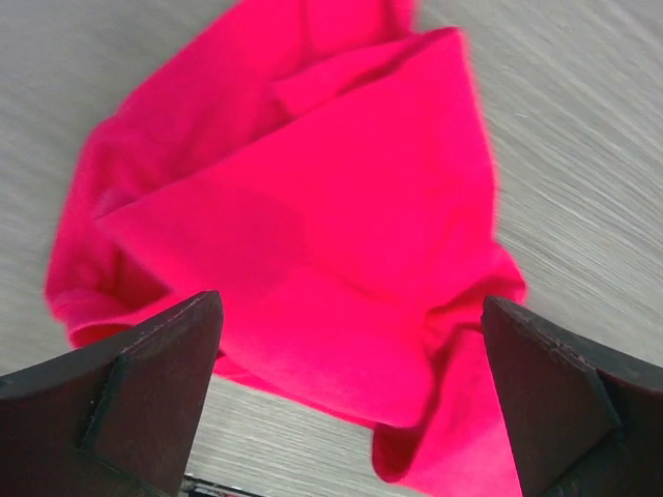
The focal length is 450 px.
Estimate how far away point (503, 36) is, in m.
0.257
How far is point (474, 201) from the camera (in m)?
0.249
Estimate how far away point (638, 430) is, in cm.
6.8
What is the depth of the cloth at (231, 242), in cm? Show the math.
Real size ≈ 23.9 cm
Endpoints: (57, 237), (505, 250)
Size in pixels = √((505 - 57)² + (250 - 237)²) = 448 px
Depth = focal length × real size / size in pixels = 450 × 23.9 / 448 = 24.0 cm
